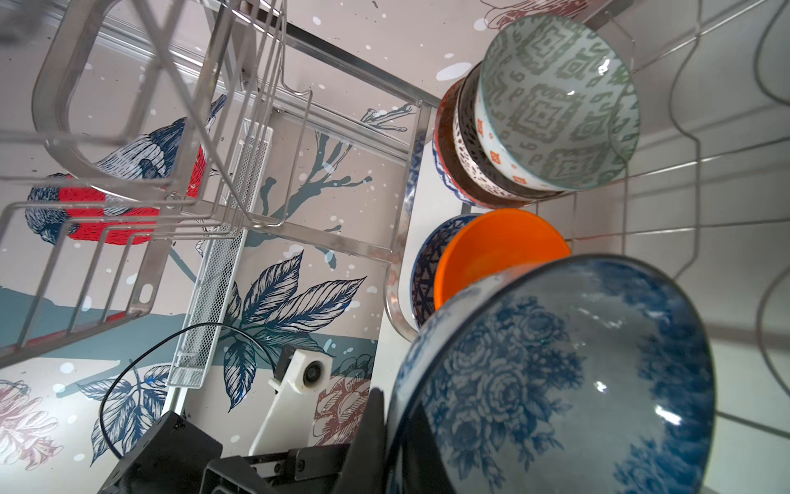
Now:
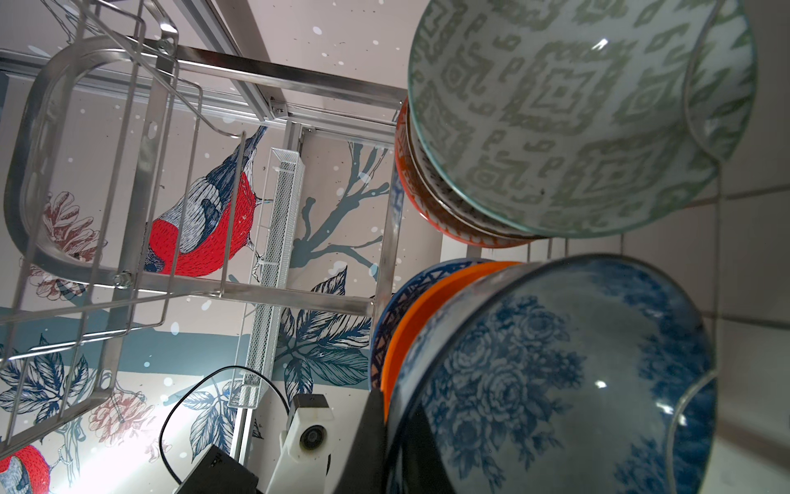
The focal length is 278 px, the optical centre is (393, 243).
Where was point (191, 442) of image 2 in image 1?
[93, 440]
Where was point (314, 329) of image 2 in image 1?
[263, 311]
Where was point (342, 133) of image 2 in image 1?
[310, 121]
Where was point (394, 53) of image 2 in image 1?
[382, 61]
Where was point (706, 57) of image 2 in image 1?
[619, 110]
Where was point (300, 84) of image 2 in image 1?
[345, 65]
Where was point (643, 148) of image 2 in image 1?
[586, 155]
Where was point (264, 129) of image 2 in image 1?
[226, 99]
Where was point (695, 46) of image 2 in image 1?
[615, 104]
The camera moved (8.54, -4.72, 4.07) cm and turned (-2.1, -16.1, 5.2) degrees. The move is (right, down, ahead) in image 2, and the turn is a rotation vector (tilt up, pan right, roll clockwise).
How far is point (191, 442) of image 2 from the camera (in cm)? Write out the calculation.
In image 1: (93, 440)
Lens distortion: small, but non-square pixels can throw off triangulation
Depth ≈ 58.5 cm
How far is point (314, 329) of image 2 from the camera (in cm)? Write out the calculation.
In image 1: (263, 311)
Lens distortion: small
Without the rotation = (263, 311) rotated by (2.1, 16.1, -5.2) degrees = (355, 302)
Disparity in x = 355 - 314 = 41 px
Pixels from centre = 355 - 393 = -38 px
Depth = (focal length × move right - pixels from centre × move ahead) / disparity = (278 × 8.54 - (-38) × 4.07) / 41 = (2374.12 - (-154.66)) / 41 = 2528.78 / 41 = 61.7 cm
